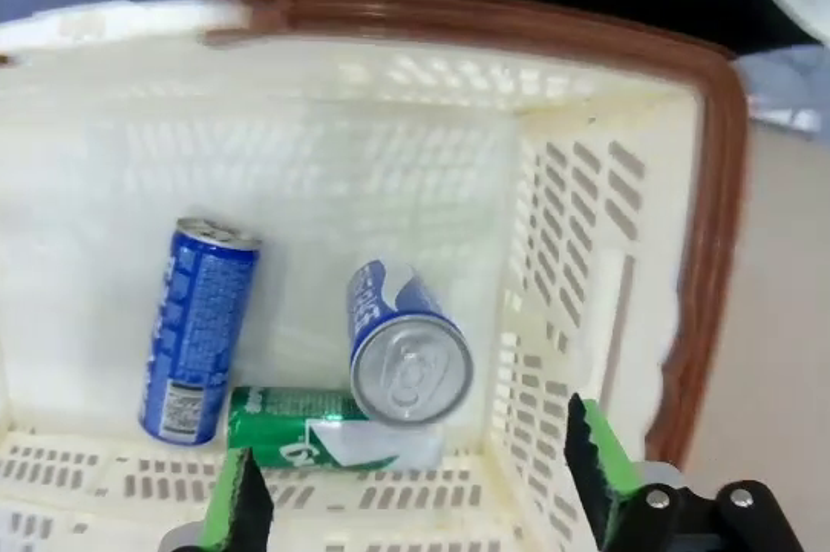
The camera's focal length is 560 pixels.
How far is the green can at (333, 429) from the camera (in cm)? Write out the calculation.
True size ~ 13.0 cm
Opposite edges: (229, 425), (442, 434)
Size in pixels = sqrt((442 - 229)**2 + (434 - 425)**2) = 213 px
Distance = focal length * true size / size in pixels = 560 * 13.0 / 213 = 34.2 cm
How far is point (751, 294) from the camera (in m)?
0.372
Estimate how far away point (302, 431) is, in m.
0.324
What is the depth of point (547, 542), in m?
0.253
